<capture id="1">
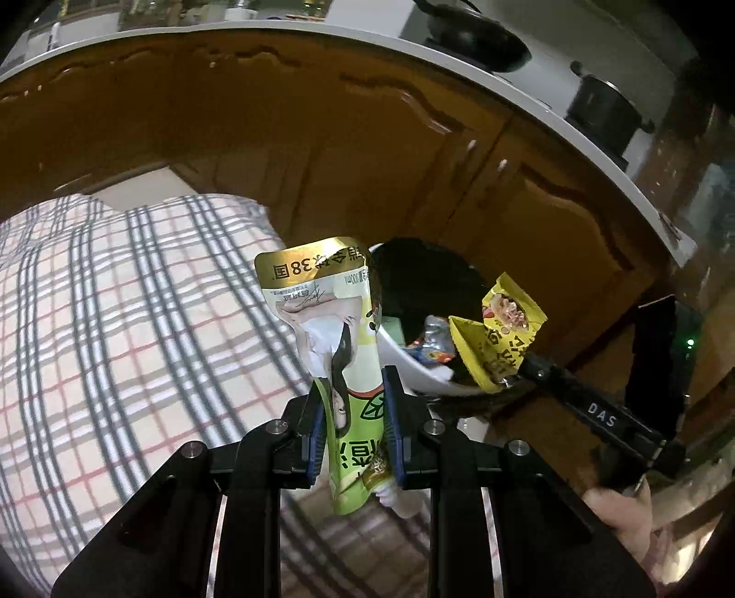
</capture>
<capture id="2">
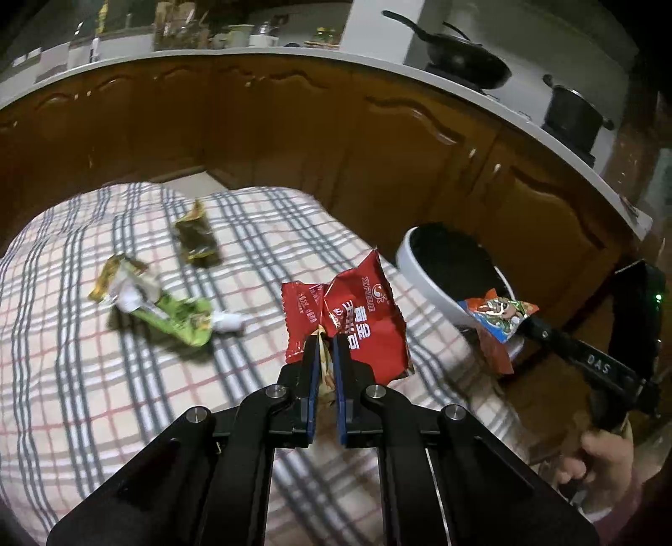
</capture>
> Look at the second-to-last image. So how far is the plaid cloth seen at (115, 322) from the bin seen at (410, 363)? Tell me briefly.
I'd say 24.8 cm.
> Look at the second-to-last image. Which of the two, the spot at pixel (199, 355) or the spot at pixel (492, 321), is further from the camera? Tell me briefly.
The spot at pixel (199, 355) sits farther back.
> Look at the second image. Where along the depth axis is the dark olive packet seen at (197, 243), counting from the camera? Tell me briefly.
It's about 25.2 cm away.
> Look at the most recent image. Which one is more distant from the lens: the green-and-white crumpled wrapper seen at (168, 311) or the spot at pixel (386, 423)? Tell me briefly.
The more distant is the green-and-white crumpled wrapper seen at (168, 311).
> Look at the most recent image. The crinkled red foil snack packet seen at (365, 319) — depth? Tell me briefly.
Close to 13.0 cm.
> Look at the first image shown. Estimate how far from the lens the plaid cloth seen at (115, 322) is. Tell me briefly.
Roughly 17.4 cm.
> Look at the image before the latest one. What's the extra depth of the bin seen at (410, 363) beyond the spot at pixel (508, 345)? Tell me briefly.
Estimated 6.0 cm.
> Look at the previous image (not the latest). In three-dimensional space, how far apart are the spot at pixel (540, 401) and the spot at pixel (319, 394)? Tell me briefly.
~80.9 cm
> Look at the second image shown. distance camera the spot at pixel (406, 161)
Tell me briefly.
63.3 cm, roughly.
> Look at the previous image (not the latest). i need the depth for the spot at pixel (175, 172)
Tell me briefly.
Close to 110.1 cm.
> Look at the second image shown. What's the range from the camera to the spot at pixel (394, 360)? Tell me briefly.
Around 12.7 cm.
